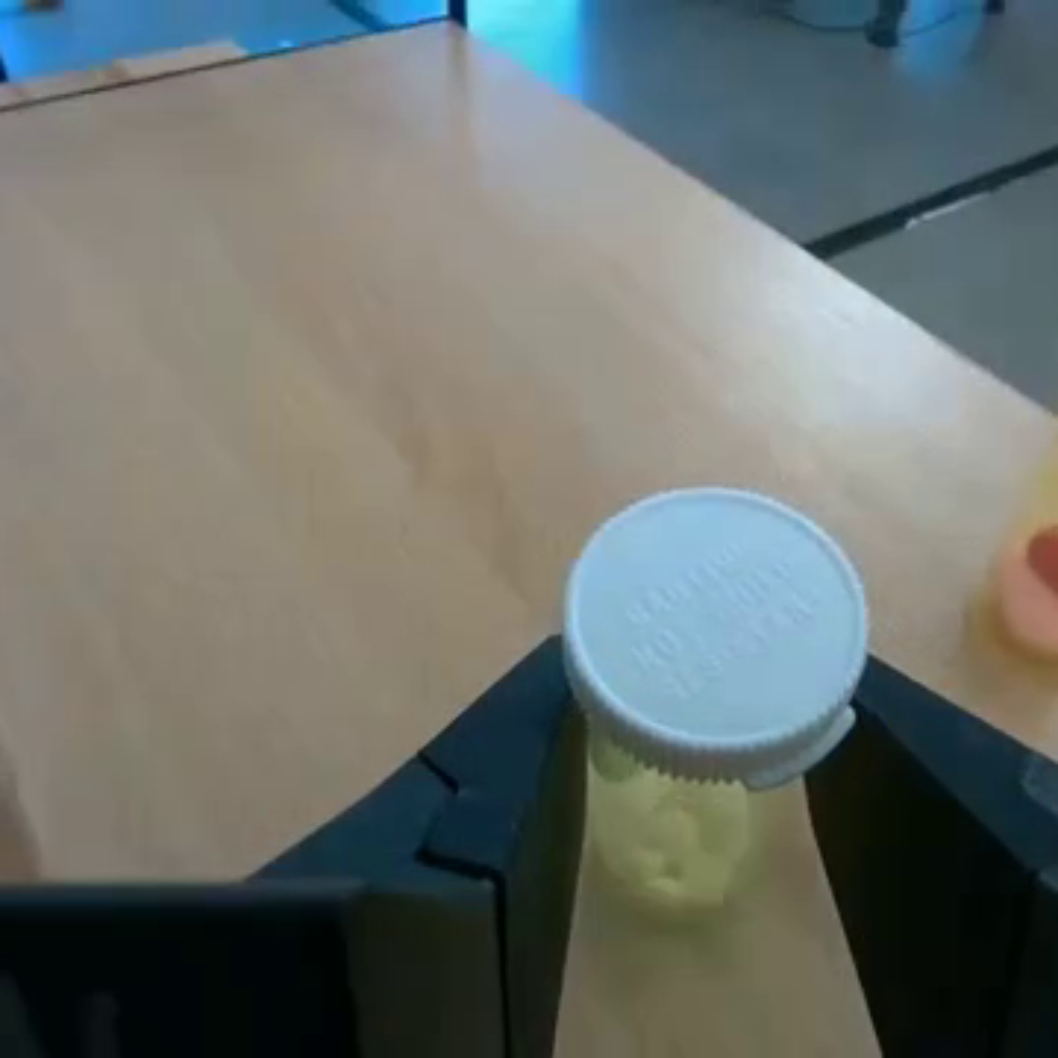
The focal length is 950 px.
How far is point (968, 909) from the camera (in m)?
0.07
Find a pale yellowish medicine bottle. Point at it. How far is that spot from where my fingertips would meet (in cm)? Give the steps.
Where the fingertips would meet: at (716, 679), depth ≈ 10.9 cm
Pale yellowish medicine bottle: at (718, 618), depth ≈ 7.7 cm
Ahead = object depth - fingertip depth = 7.7 - 10.9 = -3.2 cm
Right of the fingertips ≈ -0.3 cm
Down from the fingertips ≈ -1.0 cm
Distance = √(ahead² + right² + down²) = √((-3.2)² + (-0.3)² + (-1.0)²) = 3.4 cm
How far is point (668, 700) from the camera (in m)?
0.07
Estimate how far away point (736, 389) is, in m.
0.20
